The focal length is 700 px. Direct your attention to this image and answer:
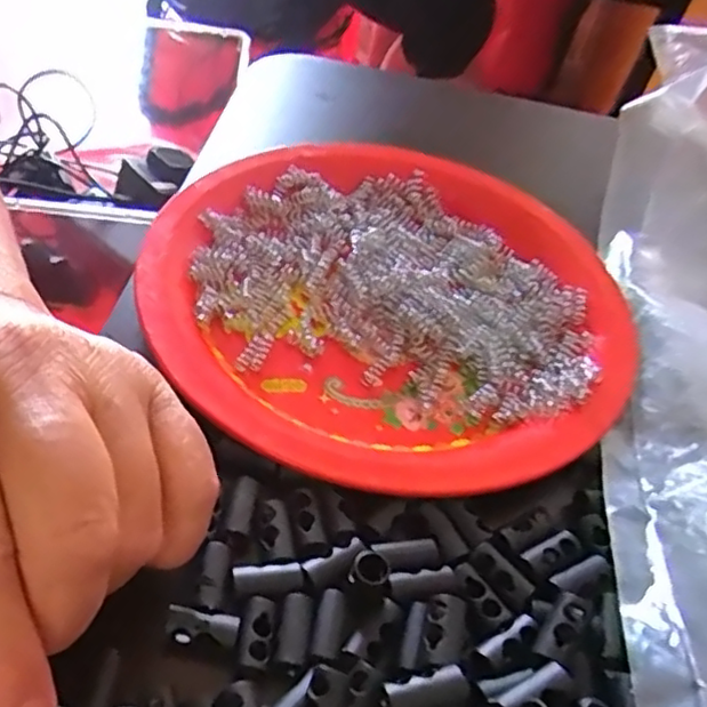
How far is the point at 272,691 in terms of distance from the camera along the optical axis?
15.3 cm

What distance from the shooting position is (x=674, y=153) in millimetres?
317

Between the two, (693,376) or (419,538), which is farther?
(693,376)

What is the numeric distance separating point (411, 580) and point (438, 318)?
0.101 m

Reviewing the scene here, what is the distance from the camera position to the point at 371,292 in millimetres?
255

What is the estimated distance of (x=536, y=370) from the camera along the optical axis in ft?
0.800

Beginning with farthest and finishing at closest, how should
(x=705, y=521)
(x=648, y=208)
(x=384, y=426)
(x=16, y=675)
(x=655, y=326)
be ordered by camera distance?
(x=648, y=208)
(x=655, y=326)
(x=384, y=426)
(x=705, y=521)
(x=16, y=675)

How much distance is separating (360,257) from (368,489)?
0.103m

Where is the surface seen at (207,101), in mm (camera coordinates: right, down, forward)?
(-202, -338, 979)

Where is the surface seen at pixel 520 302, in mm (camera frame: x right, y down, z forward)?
(59, -17, 268)

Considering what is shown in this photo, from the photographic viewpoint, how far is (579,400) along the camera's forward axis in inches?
9.01

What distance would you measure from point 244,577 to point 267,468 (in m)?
0.036

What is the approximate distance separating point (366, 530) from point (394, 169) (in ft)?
0.564

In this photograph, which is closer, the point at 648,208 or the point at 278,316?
the point at 278,316

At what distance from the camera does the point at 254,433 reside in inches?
7.71

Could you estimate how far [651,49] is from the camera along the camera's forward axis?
34.9 cm

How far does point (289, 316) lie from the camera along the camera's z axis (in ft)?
0.811

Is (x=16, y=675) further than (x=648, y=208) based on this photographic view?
No

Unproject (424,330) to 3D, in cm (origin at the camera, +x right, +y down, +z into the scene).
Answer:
(2.3, -0.7, 24.7)

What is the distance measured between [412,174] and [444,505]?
157mm

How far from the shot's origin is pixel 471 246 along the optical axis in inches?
11.18

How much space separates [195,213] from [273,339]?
61mm

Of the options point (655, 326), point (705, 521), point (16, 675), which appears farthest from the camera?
point (655, 326)
